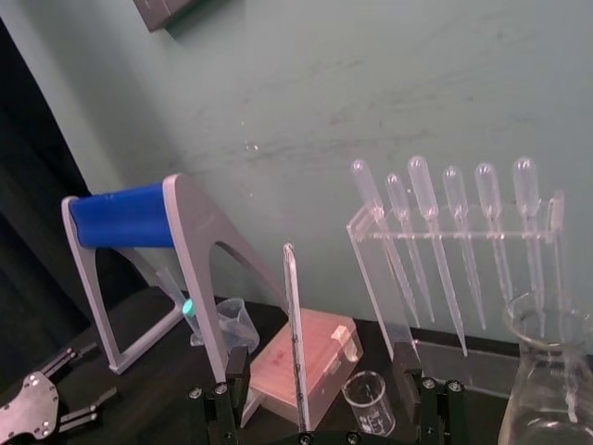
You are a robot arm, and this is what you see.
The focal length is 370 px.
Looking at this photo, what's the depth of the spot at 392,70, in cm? approximately 55.7 centimeters
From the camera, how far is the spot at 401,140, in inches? approximately 23.9 inches
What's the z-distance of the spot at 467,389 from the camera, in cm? approximately 35.0 centimeters
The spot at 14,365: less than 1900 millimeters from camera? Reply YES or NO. YES
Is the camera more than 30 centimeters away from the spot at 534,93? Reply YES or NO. YES
